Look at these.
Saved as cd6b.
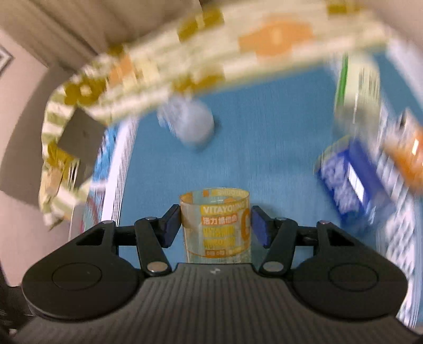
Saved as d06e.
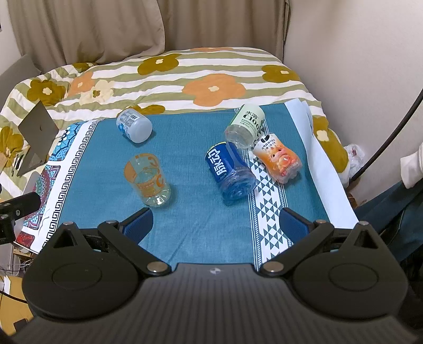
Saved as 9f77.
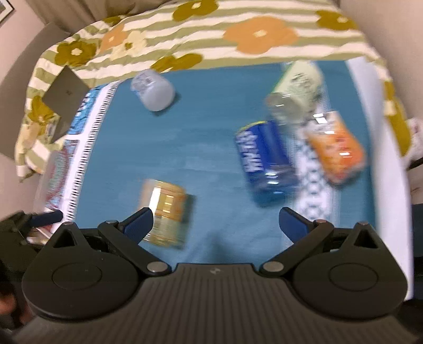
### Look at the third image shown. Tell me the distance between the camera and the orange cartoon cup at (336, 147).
Close to 199 mm.

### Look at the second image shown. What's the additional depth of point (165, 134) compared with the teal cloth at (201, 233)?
It's 141 mm farther away.

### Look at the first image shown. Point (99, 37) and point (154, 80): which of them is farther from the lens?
Point (99, 37) is the more distant one.

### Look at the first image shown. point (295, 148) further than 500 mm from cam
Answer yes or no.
no

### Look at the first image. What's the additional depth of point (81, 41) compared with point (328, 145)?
Approximately 815 mm.

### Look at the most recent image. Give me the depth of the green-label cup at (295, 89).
I'd say 232 mm.

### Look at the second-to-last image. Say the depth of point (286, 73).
947 mm, roughly.

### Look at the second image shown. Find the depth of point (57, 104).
Point (57, 104) sits about 925 mm away.

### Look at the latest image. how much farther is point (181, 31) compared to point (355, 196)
543 mm farther.

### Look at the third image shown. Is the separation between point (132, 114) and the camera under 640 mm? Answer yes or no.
yes

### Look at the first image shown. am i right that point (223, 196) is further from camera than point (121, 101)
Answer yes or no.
no

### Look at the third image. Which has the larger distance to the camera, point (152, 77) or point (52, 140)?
Farther: point (52, 140)

